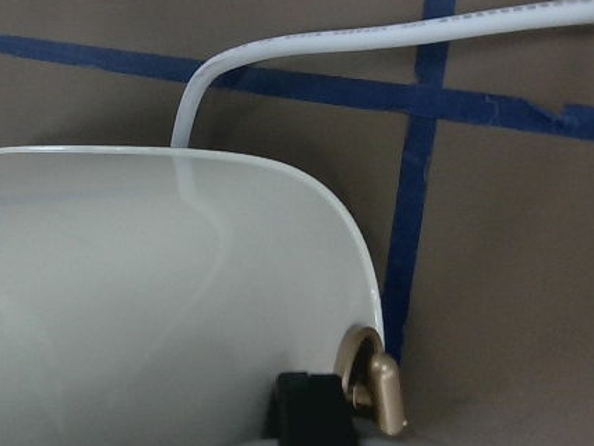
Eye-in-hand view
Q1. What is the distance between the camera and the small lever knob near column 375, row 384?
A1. ~0.197 metres

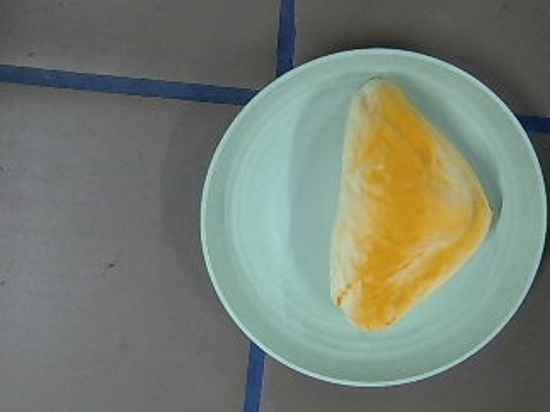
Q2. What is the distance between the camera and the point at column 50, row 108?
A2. ~0.461 metres

